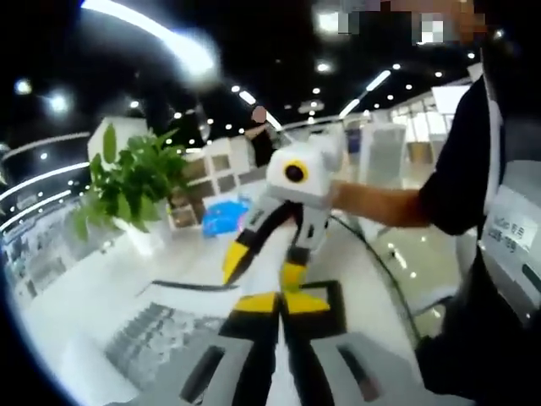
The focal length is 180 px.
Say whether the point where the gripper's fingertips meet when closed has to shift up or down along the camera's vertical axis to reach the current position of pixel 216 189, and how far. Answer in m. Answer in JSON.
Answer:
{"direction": "up", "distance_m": 0.104}

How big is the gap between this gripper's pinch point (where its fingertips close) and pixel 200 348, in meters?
0.080

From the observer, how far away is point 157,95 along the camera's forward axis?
2.249m

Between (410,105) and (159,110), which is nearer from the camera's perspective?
(159,110)

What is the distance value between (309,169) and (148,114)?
414.4 cm

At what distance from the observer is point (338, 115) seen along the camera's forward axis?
4.679 meters

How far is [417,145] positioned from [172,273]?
559.1 cm

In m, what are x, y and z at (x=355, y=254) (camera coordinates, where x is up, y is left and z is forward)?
(-0.068, -0.113, 0.239)

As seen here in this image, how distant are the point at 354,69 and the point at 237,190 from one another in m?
3.950

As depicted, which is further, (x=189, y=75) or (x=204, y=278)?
(x=189, y=75)

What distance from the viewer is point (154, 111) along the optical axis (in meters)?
2.637

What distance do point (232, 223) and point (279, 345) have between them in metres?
0.330

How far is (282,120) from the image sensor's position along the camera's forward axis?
15.993 ft

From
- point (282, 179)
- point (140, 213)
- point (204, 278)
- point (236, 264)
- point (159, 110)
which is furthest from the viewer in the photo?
point (159, 110)

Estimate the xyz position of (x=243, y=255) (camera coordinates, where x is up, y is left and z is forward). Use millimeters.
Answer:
(-53, 39, 192)

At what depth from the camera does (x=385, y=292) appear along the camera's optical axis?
153mm

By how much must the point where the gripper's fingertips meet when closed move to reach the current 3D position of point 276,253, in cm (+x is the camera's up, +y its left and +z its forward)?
(-2.7, -0.1, 17.6)

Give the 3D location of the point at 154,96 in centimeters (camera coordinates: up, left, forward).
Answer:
(203.6, 227.3, 224.7)

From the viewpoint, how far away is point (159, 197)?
36.8cm

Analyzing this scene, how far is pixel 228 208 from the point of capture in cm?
43.3

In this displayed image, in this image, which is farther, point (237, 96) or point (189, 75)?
point (237, 96)

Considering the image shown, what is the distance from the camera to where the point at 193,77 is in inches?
88.26

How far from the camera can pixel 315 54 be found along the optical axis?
90.69 inches

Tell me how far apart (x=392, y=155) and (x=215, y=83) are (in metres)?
3.366

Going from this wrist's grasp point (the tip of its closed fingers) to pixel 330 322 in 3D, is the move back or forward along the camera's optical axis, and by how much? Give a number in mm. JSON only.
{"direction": "back", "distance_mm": 55}

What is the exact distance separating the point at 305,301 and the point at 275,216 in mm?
131

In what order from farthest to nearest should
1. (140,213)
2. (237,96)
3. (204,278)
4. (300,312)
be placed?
(237,96)
(140,213)
(204,278)
(300,312)
